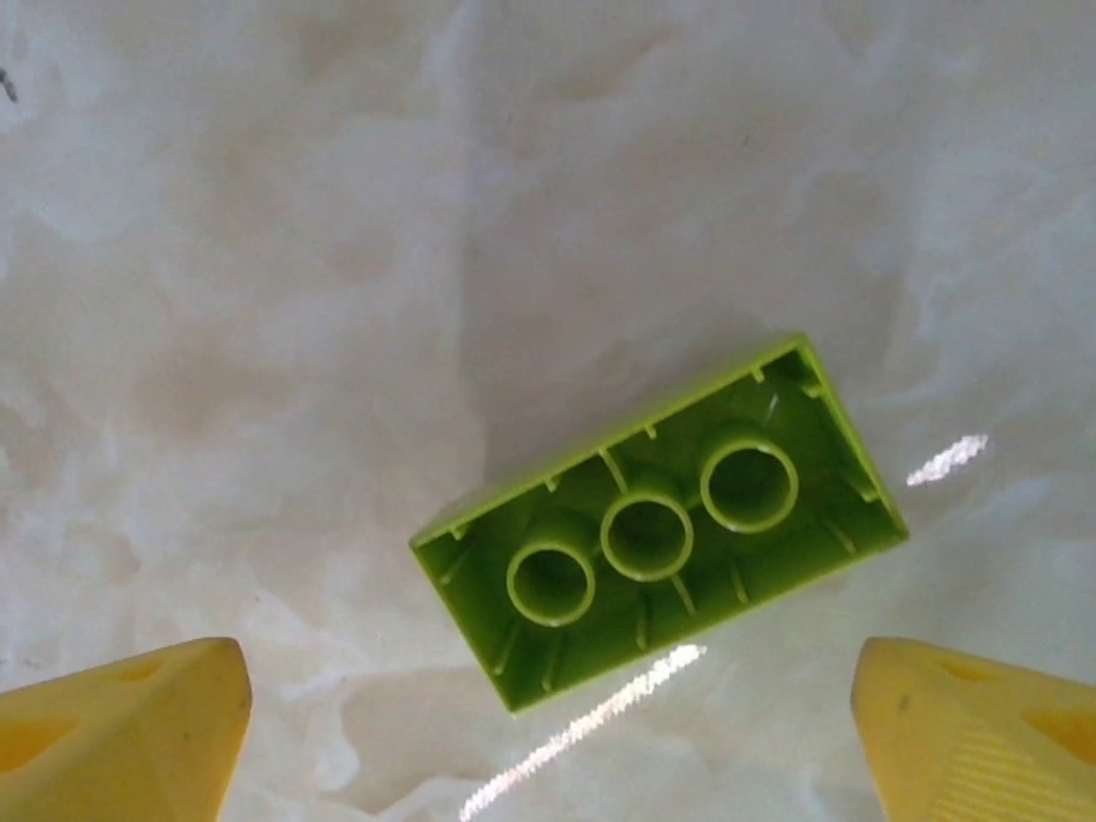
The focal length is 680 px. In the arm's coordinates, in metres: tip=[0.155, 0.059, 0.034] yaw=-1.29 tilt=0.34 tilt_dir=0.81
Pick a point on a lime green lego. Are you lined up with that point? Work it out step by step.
Lime green lego: pixel (737, 492)
Going straight down, the gripper lands at: (567, 626)
Error right in the image ≈ 0.025 m
Error up in the image ≈ 0.023 m
Image right, in the arm's axes = (cos(yaw), sin(yaw)) = (cos(-1.29), sin(-1.29)) = (0.277, -0.961)
Image up, in the arm's axes = (-sin(yaw), cos(yaw)) = (0.961, 0.277)
Move = error right × image right + error up × image up = 0.025 × (0.277, -0.961) + 0.023 × (0.961, 0.277) = (0.029, -0.018) m
Target = tip + move = (0.155, 0.059) + (0.029, -0.018) = (0.184, 0.041) m
Length of the move = √(0.029² + (-0.018)²) = 0.034 m
Lined up (within 0.02 m)? 0.034 ≥ 0.02, so no
